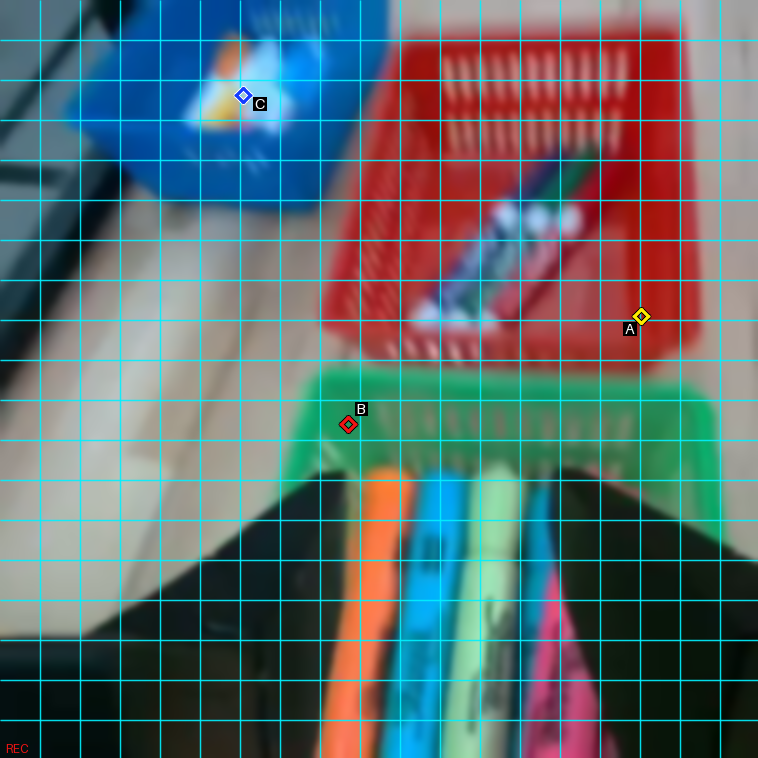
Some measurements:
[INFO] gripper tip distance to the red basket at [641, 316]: 6 inches.
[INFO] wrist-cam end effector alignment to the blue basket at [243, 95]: Left: 3 inches, then up: 3 inches.
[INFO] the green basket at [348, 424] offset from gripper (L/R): Left: 1 inch.
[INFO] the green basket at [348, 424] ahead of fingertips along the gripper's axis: 4 inches.
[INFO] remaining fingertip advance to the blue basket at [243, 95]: 11 inches.
